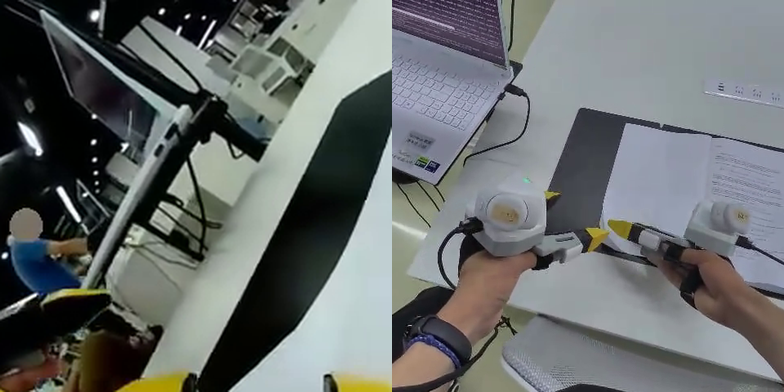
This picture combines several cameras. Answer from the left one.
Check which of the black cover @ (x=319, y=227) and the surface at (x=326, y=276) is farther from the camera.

The black cover @ (x=319, y=227).

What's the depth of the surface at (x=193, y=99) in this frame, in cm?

54.3 cm.

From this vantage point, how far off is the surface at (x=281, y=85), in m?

3.039 m.

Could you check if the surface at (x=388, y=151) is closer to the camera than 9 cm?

No.

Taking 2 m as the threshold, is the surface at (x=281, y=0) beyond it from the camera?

Yes.

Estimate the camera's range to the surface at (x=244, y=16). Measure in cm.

490.3 cm.

